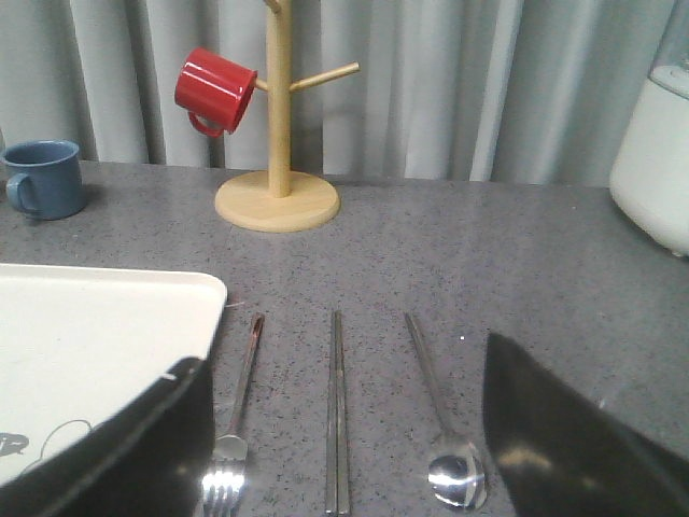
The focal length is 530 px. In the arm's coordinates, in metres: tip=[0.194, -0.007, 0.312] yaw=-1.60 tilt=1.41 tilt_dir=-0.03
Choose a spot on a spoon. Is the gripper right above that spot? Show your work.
Spoon: at (455, 469)
Where the gripper would land: below the image
Gap right in the image ≈ 0.068 m
Gap up in the image ≈ 0.140 m
Image right, in the arm's axes = (cos(yaw), sin(yaw)) = (cos(-1.60), sin(-1.60)) = (-0.029, -1.000)
Image up, in the arm's axes = (-sin(yaw), cos(yaw)) = (1.000, -0.029)
Move = gap right · image right + gap up · image up = 0.068 · (-0.029, -1.000) + 0.140 · (1.000, -0.029) = (0.138, -0.072) m
Target = tip + move = (0.194, -0.007) + (0.138, -0.072) = (0.332, -0.079) m
Length of the move = √(0.138² + (-0.072)²) = 0.156 m
Lined up (within 0.02 m)? 0.156 ≥ 0.02, so no
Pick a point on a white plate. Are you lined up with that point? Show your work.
White plate: at (89, 336)
Where the gripper would land: below the image
Gap right in the image ≈ -0.202 m
Gap up in the image ≈ 0.243 m
Image right, in the arm's axes = (cos(yaw), sin(yaw)) = (cos(-1.60), sin(-1.60)) = (-0.029, -1.000)
Image up, in the arm's axes = (-sin(yaw), cos(yaw)) = (1.000, -0.029)
Move = gap right · image right + gap up · image up = -0.202 · (-0.029, -1.000) + 0.243 · (1.000, -0.029) = (0.249, 0.195) m
Target = tip + move = (0.194, -0.007) + (0.249, 0.195) = (0.443, 0.188) m
Length of the move = √(0.249² + 0.195²) = 0.316 m
Lined up (within 0.02 m)? 0.316 ≥ 0.02, so no
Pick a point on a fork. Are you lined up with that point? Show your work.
Fork: at (223, 478)
Where the gripper would land: below the image
Gap right in the image ≈ -0.077 m
Gap up in the image ≈ 0.126 m
Image right, in the arm's axes = (cos(yaw), sin(yaw)) = (cos(-1.60), sin(-1.60)) = (-0.029, -1.000)
Image up, in the arm's axes = (-sin(yaw), cos(yaw)) = (1.000, -0.029)
Move = gap right · image right + gap up · image up = -0.077 · (-0.029, -1.000) + 0.126 · (1.000, -0.029) = (0.128, 0.073) m
Target = tip + move = (0.194, -0.007) + (0.128, 0.073) = (0.322, 0.066) m
Length of the move = √(0.128² + 0.073²) = 0.147 m
Lined up (within 0.02 m)? 0.147 ≥ 0.02, so no
